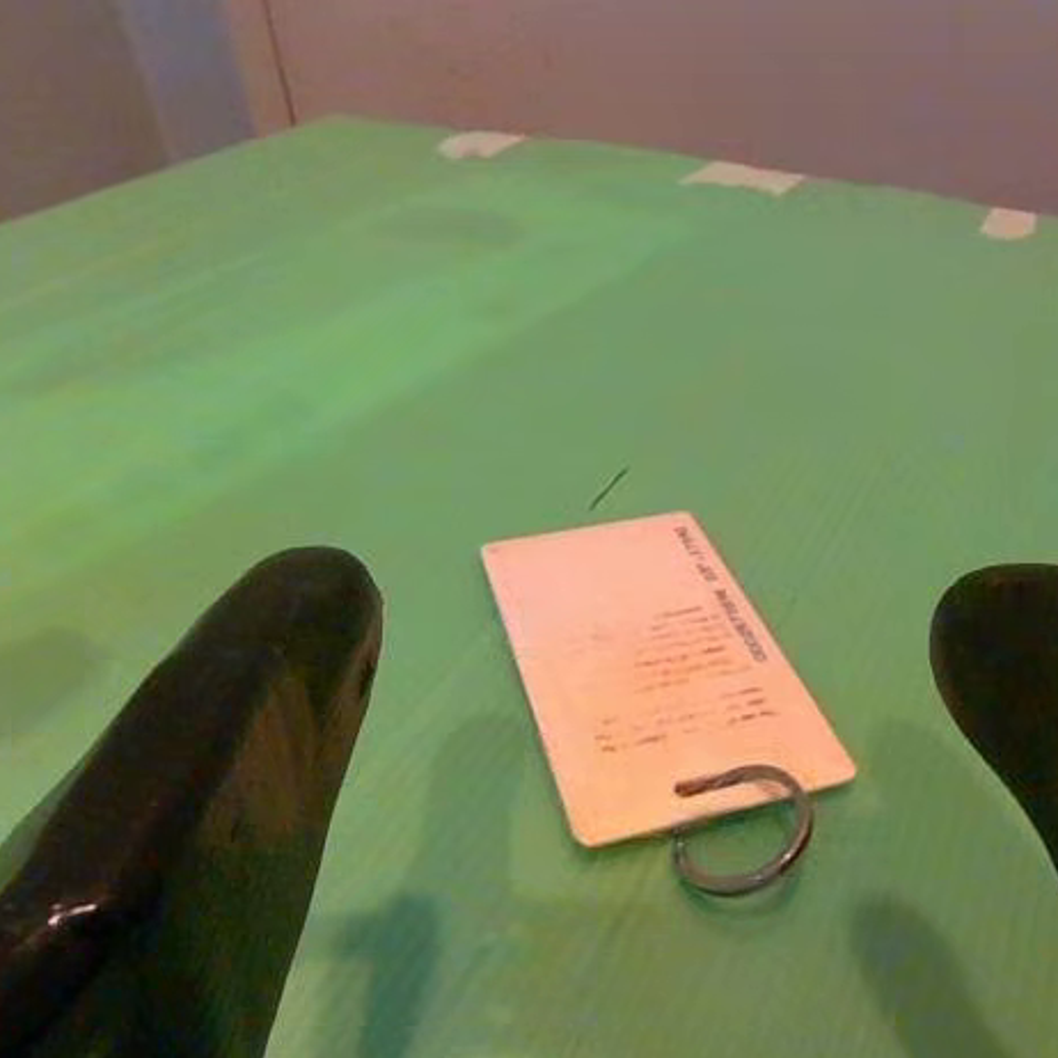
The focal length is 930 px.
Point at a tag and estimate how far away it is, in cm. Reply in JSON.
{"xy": [656, 674], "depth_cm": 18.8}
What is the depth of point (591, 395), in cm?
28.6
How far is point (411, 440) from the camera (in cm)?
26.6
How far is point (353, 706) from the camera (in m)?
0.092
